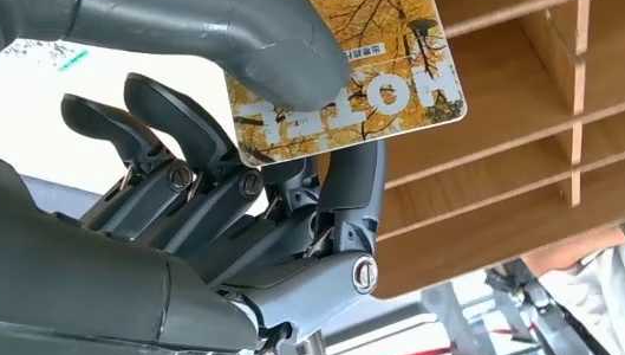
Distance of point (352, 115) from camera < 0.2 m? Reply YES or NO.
YES.
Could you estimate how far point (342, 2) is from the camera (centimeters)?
In camera coordinates, point (342, 2) has a depth of 14.2 cm.
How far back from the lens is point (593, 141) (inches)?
Point (593, 141) has a depth from the camera of 8.4 in.
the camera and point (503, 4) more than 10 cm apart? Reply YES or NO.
YES.
